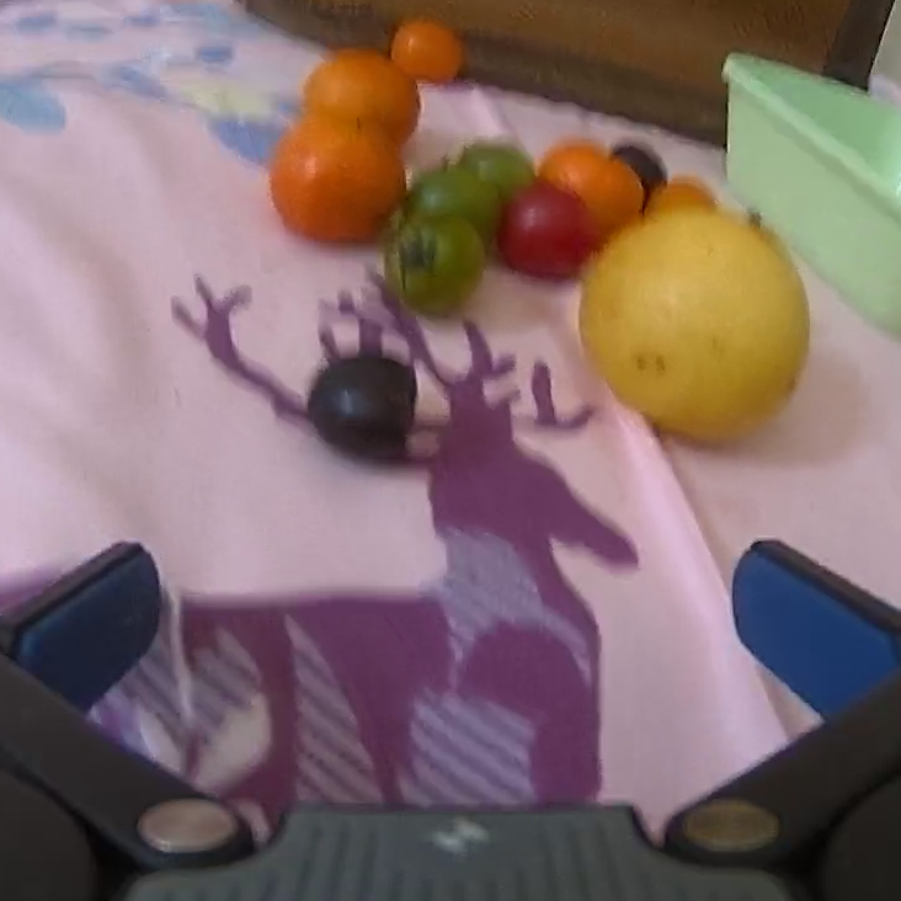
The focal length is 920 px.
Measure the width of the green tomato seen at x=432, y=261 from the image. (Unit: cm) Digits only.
2.8
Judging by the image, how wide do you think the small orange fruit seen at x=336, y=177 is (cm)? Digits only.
3.9
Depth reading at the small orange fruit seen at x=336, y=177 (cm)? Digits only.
25.0
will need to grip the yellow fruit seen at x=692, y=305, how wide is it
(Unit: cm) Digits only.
6.1
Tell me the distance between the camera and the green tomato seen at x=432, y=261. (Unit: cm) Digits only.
23.7
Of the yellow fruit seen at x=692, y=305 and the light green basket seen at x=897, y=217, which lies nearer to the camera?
yellow fruit
